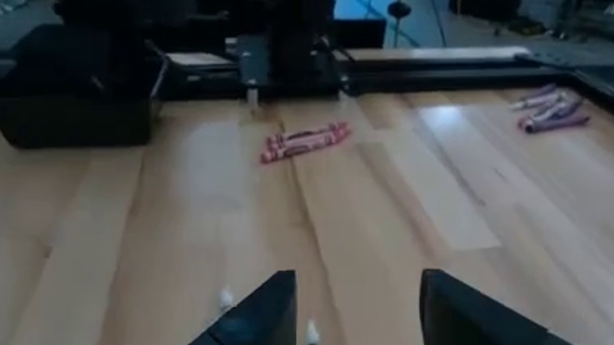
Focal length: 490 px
The camera sees the surface at (395, 18) at a depth of 1363 mm.
The camera sees the surface at (292, 180) at a depth of 427 mm.
The camera sees the surface at (312, 310) at a depth of 294 mm.
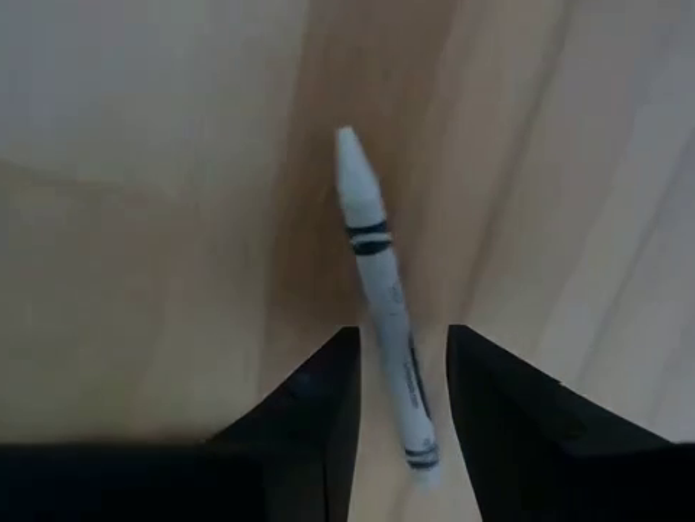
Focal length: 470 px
The camera sees the surface at (592, 428) at a depth of 60 mm.
The camera sees the surface at (326, 253) at a depth of 106 mm.
The camera sees the surface at (659, 218) at a depth of 107 mm.
